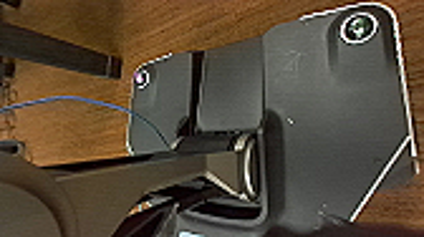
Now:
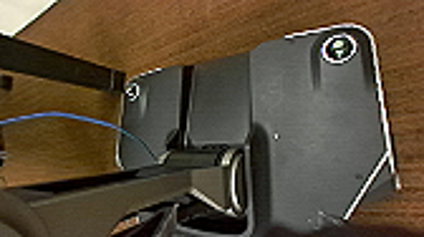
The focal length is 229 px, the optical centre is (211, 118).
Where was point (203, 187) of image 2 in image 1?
[218, 172]
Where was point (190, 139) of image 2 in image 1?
[201, 127]
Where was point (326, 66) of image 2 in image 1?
[344, 47]
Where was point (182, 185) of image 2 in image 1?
[198, 168]
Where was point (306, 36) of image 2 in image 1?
[326, 16]
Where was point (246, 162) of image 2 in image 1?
[259, 147]
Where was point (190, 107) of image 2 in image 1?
[200, 94]
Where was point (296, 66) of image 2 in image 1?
[312, 48]
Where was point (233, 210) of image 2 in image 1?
[246, 195]
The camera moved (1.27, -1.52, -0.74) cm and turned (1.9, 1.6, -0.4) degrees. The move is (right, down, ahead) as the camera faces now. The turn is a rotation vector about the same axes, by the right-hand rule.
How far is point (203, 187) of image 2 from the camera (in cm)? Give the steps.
In image 1: (218, 172)
Lens distortion: small
Corrected for the turn = (218, 172) rotated by (-1.9, -1.6, 0.4) degrees = (211, 180)
Disparity in x = 211 - 203 = 8 px, too small to triangulate
Depth by eye ≈ 34.9 cm
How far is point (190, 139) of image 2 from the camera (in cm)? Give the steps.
In image 1: (201, 127)
Lens distortion: small
Corrected for the turn = (201, 127) rotated by (-1.9, -1.6, 0.4) degrees = (194, 135)
Disparity in x = 194 - 190 = 4 px, too small to triangulate
Depth by eye ≈ 59.0 cm
